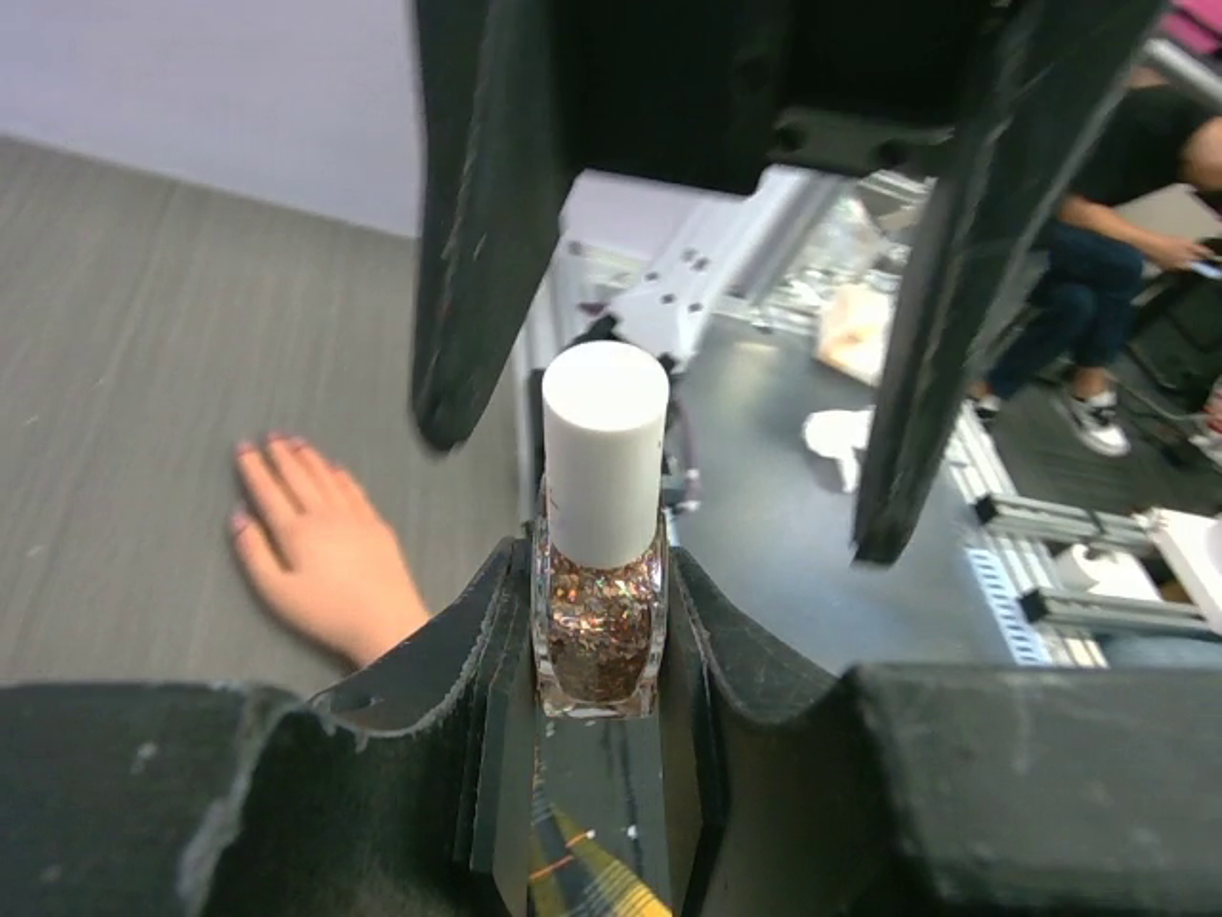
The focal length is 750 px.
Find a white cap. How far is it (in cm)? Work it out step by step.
Position in the image: (604, 386)
Opposite edges: (547, 455), (661, 455)
Size in pixels = 661 - 547 = 114 px
Actual size ≈ 1.4 cm
Distance = focal length × actual size / size in pixels = 750 × 1.4 / 114 = 9.2 cm
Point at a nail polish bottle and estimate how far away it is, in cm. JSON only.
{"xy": [600, 526], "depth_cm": 9.9}
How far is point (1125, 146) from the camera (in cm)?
211.3
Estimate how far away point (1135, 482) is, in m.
2.81
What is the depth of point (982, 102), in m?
0.09
